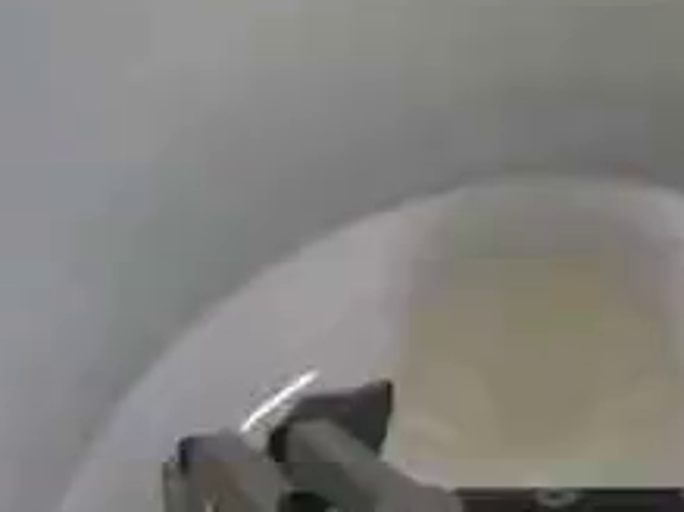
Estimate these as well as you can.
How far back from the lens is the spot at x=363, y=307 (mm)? 300
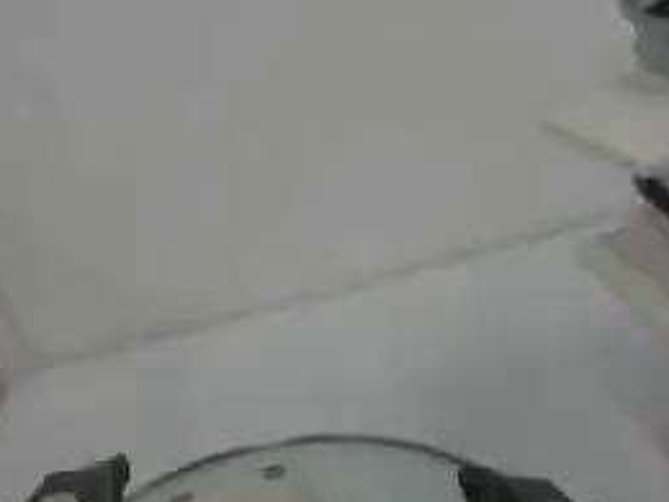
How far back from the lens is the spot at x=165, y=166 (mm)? 647
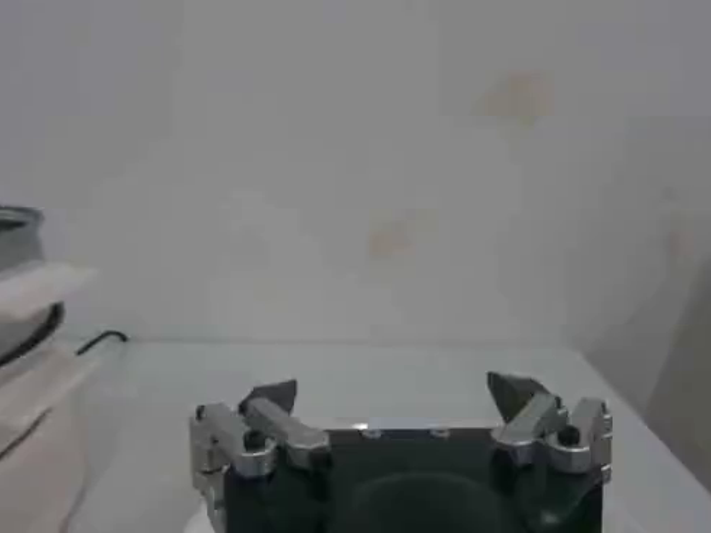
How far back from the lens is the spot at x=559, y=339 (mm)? 641
